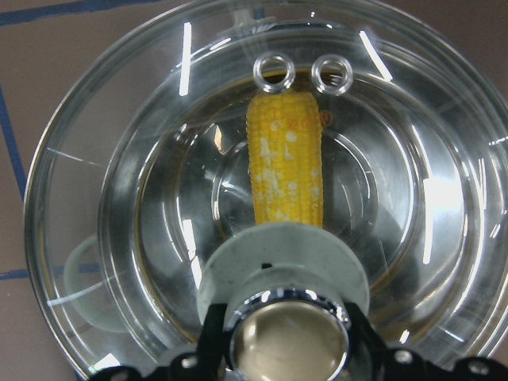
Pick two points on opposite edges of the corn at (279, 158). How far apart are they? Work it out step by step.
Actual span: about 4.8 cm
Edge pixels: (249, 159), (321, 158)
Apparent span = sqrt((321 - 249)^2 + (159 - 158)^2) = 72 px
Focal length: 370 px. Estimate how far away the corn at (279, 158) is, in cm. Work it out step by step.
Depth = focal length * actual span / apparent span = 370 * 4.8 / 72 = 24.7 cm
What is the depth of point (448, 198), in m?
0.251
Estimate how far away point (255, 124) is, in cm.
23.9
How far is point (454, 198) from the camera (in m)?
0.244
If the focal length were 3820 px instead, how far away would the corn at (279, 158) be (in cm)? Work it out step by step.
Depth = focal length * actual span / apparent span = 3820 * 4.8 / 72 = 254.7 cm
